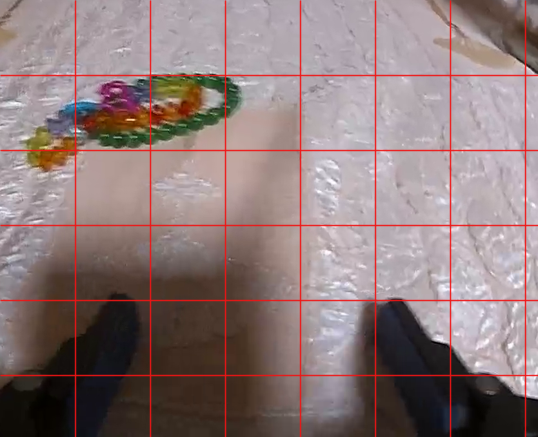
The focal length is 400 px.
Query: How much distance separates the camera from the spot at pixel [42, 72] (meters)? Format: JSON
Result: {"value_m": 0.202}
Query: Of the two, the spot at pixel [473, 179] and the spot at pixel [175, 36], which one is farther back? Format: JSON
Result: {"value": "spot at pixel [175, 36]"}
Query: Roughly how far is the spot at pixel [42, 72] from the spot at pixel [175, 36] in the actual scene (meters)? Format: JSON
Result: {"value_m": 0.088}
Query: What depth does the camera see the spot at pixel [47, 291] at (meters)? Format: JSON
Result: {"value_m": 0.121}
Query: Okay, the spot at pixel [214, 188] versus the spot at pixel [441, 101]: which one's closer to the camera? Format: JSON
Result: {"value": "spot at pixel [214, 188]"}
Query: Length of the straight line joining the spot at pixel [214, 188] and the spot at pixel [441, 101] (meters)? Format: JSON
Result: {"value_m": 0.135}
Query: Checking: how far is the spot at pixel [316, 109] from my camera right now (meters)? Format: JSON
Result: {"value_m": 0.182}
